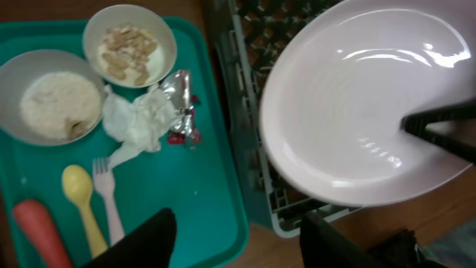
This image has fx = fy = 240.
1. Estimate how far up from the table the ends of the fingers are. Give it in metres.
I'd estimate 0.296 meters.
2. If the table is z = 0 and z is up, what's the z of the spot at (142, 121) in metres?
Its height is 0.020 meters.
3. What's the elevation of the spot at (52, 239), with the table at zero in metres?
It's 0.000 meters up.
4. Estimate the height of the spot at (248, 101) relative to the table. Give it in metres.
Its height is 0.076 meters.
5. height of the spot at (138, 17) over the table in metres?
Its height is 0.022 meters.
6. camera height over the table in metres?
It's 0.388 meters up.
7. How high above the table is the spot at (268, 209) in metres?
It's 0.079 meters up.
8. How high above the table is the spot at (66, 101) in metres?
Its height is 0.000 meters.
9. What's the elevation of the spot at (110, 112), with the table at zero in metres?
Its height is 0.036 meters.
